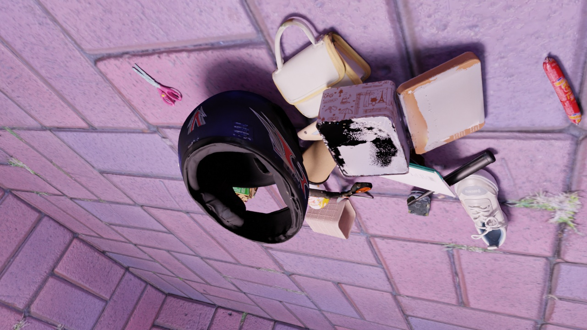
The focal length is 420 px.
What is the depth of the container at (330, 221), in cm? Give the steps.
Opposite edges: (305, 217), (355, 217)
Real size across the view ≈ 14.3 cm
Size in the image = 355 - 305 = 50 px
Depth = focal length × real size / size in the image = 420 × 14.3 / 50 = 120.1 cm
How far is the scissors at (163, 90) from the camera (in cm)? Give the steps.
Opposite edges: (132, 67), (181, 99)
Real size across the view ≈ 13.8 cm
Size in the image = √((181 - 132)² + (99 - 67)²) = 59 px
Depth = focal length × real size / size in the image = 420 × 13.8 / 59 = 98.2 cm
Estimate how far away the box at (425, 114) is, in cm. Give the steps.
Opposite edges: (322, 139), (483, 96)
Real size across the view ≈ 28.4 cm
Size in the image = √((483 - 322)² + (139 - 96)²) = 167 px
Depth = focal length × real size / size in the image = 420 × 28.4 / 167 = 71.4 cm
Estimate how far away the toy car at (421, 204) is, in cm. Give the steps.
Opposite edges: (418, 190), (418, 215)
Real size across the view ≈ 6.2 cm
Size in the image = 215 - 190 = 25 px
Depth = focal length × real size / size in the image = 420 × 6.2 / 25 = 104.2 cm
